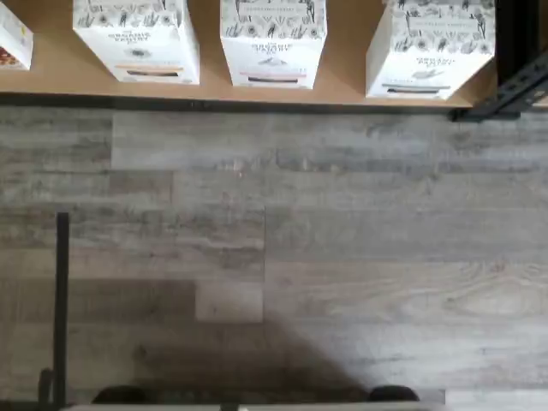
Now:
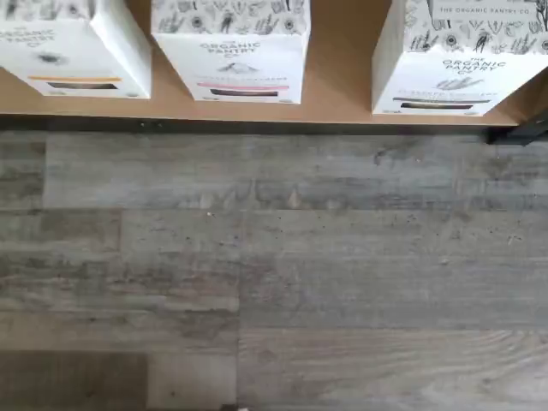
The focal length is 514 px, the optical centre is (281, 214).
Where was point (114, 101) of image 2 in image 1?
[170, 86]
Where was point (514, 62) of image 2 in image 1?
[463, 59]
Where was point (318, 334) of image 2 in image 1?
[324, 265]
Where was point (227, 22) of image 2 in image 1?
[272, 30]
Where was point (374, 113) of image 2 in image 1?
[367, 96]
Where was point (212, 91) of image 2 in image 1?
[249, 78]
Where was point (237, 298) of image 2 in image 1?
[262, 239]
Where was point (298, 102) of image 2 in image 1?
[311, 87]
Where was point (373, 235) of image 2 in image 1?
[366, 191]
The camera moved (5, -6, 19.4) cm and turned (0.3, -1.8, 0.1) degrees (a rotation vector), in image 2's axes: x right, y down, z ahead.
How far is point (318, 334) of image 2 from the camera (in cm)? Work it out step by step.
In image 1: (324, 265)
Lens distortion: small
With the camera's turn undone = (324, 265) rotated by (-0.3, 1.8, -0.1) degrees = (340, 268)
Shift in y = 268 - 334 = -66 px
Pixels from centre = 268 - 214 = 54 px
Depth = (focal length * move down - pixels from centre * move ahead) / shift = (514 * (-6) - 54 * 19.4) / (-66) = (-3084 - 1047.6) / (-66) = -4131.6 / (-66) = 62.6 cm
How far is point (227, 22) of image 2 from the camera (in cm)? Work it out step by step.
In image 1: (272, 30)
Lens distortion: small
With the camera's turn undone = (272, 30) rotated by (-0.3, 1.8, -0.1) degrees = (288, 33)
Shift in x = 288 - 227 = 61 px
Pixels from centre = 288 - 281 = 7 px
Depth = (focal length * move right - pixels from centre * move ahead) / shift = (514 * 5 - 7 * 19.4) / 61 = (2570 - 135.8) / 61 = 2434.2 / 61 = 39.9 cm
